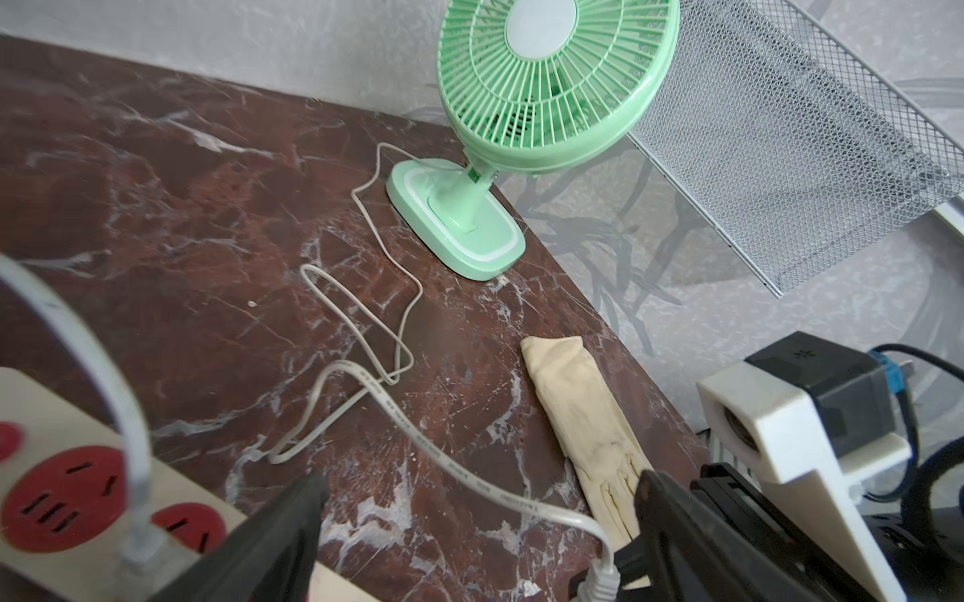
| claw tip to the green desk fan at x=550, y=69 distance (cm) | 31.4 |
| depth at the cream glove at x=594, y=433 (cm) | 37.5 |
| the cream glove at x=594, y=433 offset from gripper (L/R) (cm) | 12.7 to the right |
